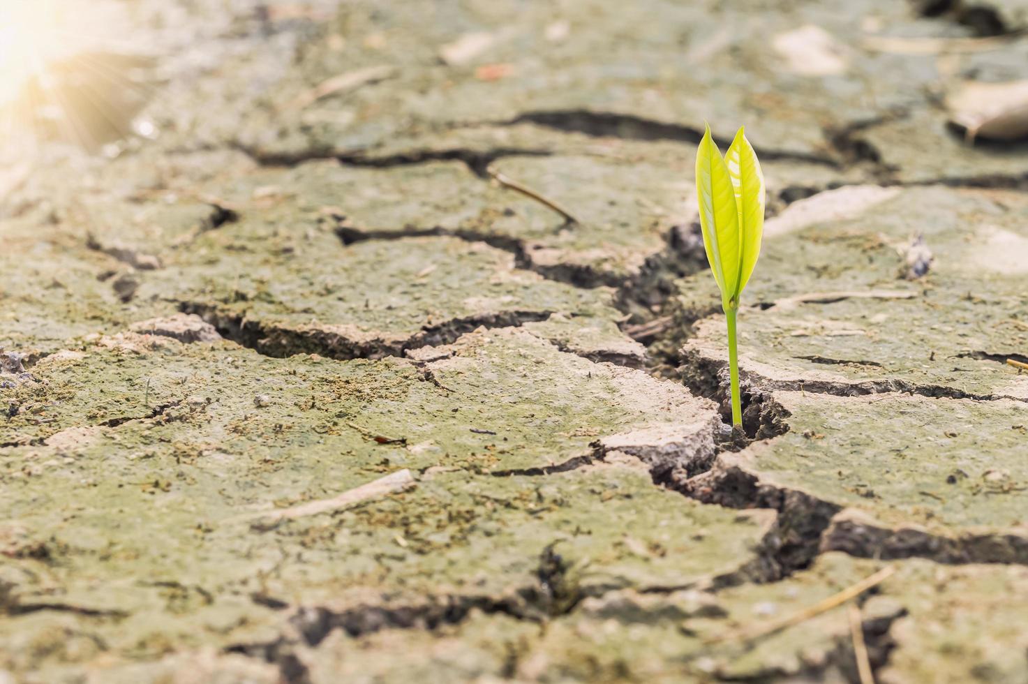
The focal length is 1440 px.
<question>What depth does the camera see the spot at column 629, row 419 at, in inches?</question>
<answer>~14.9 inches</answer>
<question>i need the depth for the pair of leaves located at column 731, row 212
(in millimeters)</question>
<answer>~359 millimeters</answer>
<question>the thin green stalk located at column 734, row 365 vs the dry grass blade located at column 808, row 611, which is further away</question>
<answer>The thin green stalk</answer>
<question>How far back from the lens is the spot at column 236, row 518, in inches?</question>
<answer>~13.4 inches</answer>
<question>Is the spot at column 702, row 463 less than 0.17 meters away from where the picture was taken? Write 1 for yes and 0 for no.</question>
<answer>0</answer>
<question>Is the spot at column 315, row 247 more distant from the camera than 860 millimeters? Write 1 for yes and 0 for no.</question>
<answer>0</answer>
